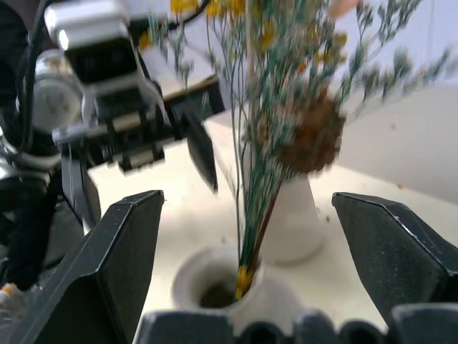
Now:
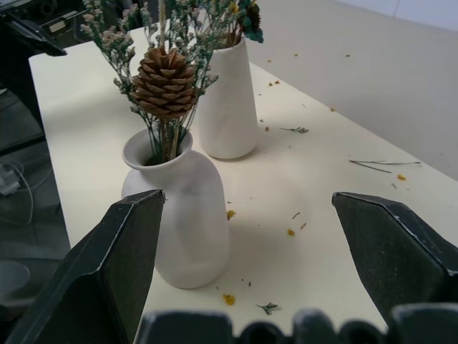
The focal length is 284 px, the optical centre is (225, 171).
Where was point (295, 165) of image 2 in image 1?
hidden
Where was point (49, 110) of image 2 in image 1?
hidden
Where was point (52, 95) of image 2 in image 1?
hidden
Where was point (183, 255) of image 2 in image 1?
out of view
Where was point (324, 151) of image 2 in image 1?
hidden
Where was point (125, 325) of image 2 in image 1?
on the gripper
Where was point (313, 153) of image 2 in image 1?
hidden
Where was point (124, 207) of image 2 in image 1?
on the gripper
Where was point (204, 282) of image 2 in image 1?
out of view
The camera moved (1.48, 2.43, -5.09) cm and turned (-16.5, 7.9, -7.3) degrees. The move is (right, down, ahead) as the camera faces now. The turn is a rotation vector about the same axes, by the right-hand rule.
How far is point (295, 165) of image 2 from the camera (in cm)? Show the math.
In image 1: hidden, so can't triangulate
Estimated depth ≈ 36.5 cm
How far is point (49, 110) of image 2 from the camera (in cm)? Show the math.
In image 1: hidden, so can't triangulate
Estimated depth ≈ 50.1 cm
